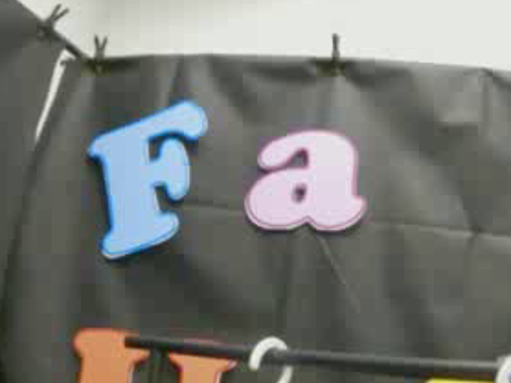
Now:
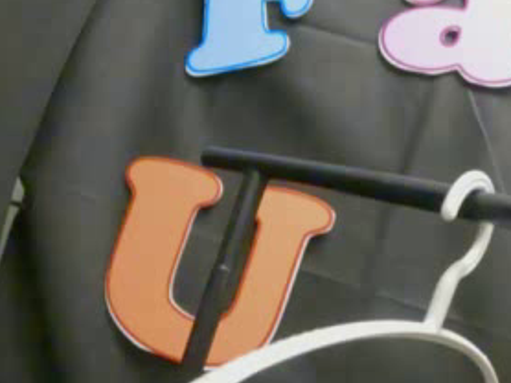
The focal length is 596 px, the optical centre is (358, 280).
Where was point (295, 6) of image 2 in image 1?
[176, 189]
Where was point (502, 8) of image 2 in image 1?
[336, 159]
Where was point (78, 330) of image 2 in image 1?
out of view
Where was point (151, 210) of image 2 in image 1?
[98, 370]
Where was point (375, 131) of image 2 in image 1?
[255, 281]
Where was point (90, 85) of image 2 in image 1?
[31, 271]
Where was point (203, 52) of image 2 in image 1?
[113, 237]
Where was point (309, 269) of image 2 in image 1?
out of view
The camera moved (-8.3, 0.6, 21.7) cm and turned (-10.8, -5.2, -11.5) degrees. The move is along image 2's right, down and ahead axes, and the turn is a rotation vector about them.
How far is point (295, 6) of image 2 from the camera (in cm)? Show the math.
Same point in image 1: (176, 189)
Lens distortion: too large to triangulate
Estimated depth ≈ 70.5 cm
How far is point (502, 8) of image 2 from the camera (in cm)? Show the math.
Same point in image 1: (336, 159)
Lens distortion: too large to triangulate
Estimated depth ≈ 69.3 cm
